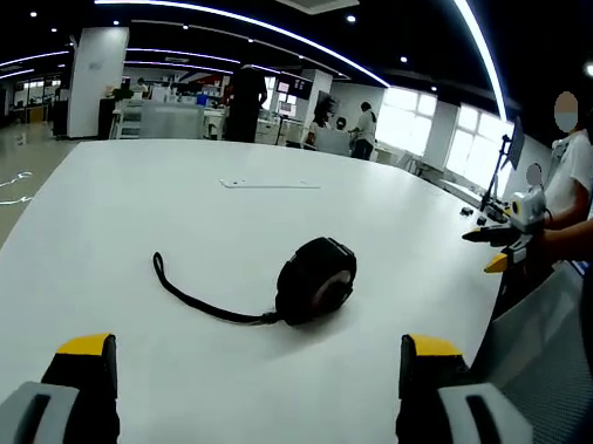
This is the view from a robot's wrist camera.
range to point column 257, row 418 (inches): 6
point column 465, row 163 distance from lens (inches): 190
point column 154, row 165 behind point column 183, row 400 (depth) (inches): 17
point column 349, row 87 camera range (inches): 275
